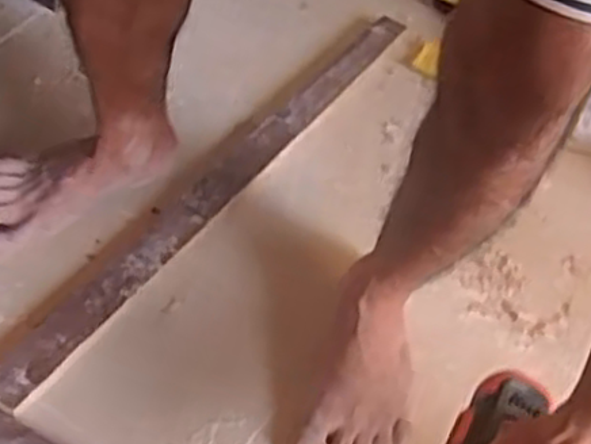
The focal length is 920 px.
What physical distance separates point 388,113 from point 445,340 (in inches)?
14.01

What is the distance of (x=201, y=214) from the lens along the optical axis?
1.018m

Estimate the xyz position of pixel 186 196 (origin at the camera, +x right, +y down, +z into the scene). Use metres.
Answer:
(-0.123, -0.028, 1.033)

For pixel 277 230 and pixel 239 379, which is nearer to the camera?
pixel 239 379

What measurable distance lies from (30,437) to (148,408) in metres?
0.117

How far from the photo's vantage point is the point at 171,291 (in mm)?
971

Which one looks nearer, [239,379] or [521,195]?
[521,195]

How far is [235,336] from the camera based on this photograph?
3.128ft

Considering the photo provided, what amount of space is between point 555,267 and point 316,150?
308 mm

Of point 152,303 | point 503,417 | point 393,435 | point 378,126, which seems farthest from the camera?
point 378,126

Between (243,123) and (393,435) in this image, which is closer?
(393,435)

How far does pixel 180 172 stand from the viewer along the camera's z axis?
41.83 inches

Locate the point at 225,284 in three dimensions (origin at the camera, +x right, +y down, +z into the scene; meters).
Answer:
(-0.076, 0.069, 0.997)

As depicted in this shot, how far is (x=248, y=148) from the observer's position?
3.616 ft

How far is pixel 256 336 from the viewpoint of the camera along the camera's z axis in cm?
95.4

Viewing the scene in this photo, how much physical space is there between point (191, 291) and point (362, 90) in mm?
382

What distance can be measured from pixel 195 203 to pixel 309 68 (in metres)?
0.291

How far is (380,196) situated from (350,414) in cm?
31.6

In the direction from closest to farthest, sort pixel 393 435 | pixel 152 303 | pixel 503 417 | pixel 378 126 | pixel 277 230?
pixel 503 417 < pixel 393 435 < pixel 152 303 < pixel 277 230 < pixel 378 126

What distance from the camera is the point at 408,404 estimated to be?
0.891m

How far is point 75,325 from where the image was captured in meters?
0.904

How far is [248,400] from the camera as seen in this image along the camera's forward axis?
2.944 ft

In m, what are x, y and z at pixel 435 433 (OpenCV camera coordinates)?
(0.136, 0.207, 0.901)
